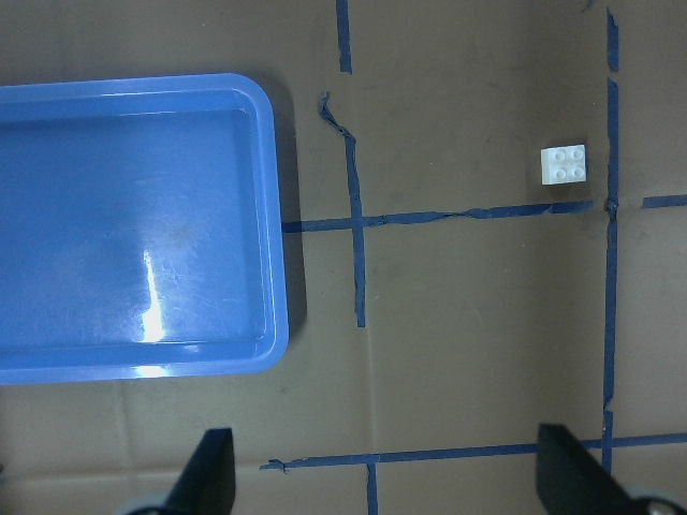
The camera sees the spot at pixel x=102, y=241 at a depth of 47 cm.
The camera is separated from the tray at pixel x=129, y=215 by 46 cm.
In this image, the depth of the spot at pixel x=539, y=237 is roughly 46 cm.
The picture puts the spot at pixel x=465, y=439 at a depth of 50 cm.
The spot at pixel x=594, y=244 sits 46 cm from the camera.
